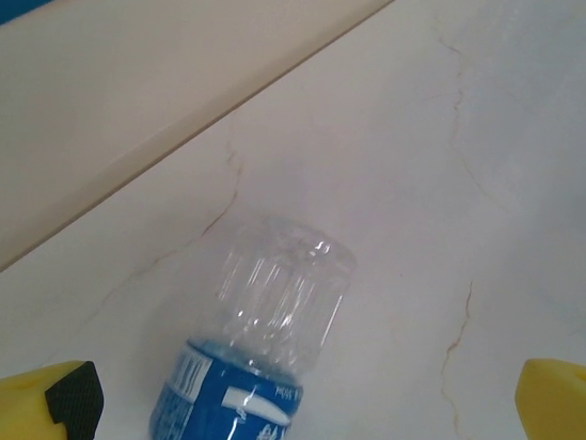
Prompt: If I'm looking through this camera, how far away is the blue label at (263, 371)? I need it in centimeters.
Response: 18.7cm.

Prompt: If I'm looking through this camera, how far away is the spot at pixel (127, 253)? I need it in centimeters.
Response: 27.2cm.

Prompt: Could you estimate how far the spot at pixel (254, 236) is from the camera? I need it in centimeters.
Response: 27.9cm.

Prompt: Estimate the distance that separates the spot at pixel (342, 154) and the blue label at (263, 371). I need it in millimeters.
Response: 175mm.

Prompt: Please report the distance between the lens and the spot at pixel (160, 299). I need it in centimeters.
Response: 25.9cm.

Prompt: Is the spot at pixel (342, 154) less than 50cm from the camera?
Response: Yes.

